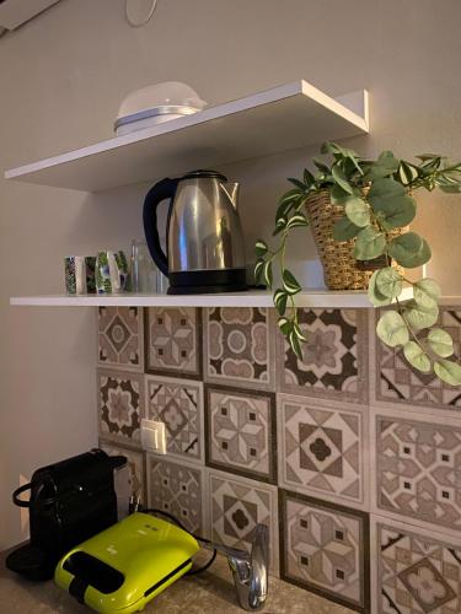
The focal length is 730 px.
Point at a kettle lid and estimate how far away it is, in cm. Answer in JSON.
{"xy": [204, 174], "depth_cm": 148.5}
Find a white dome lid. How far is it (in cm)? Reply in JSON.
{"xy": [160, 98], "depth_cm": 153.2}
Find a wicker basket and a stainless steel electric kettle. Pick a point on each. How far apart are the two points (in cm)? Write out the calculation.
Wicker basket: at (336, 249), depth ~ 130.8 cm
Stainless steel electric kettle: at (198, 233), depth ~ 146.6 cm
Gap in the image plane ~ 25.8 cm
Depth gap = 146.6 - 130.8 = 15.8 cm
Distance = sqrt(gap in the image plane**2 + depth gap**2) = sqrt(25.8**2 + 15.8**2) = 30.3 cm
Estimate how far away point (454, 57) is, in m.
1.365
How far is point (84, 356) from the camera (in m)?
2.015
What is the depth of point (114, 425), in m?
1.923
